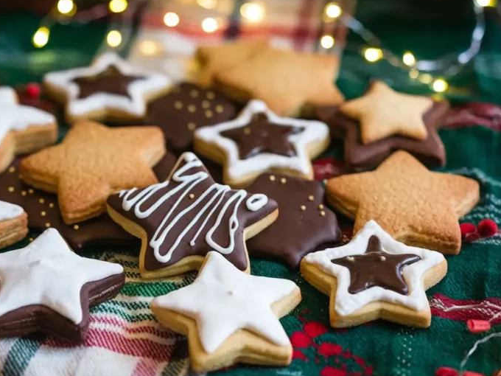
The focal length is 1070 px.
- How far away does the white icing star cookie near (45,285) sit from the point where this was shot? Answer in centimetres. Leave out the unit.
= 44.4
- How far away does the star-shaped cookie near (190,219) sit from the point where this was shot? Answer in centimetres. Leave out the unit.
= 47.8
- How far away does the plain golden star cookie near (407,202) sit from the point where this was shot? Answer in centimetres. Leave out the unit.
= 49.1
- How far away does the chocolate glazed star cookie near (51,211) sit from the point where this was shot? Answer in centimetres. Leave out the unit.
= 49.8
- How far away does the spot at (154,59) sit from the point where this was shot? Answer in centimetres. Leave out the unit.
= 61.2
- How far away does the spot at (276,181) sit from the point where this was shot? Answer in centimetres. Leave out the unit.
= 50.4
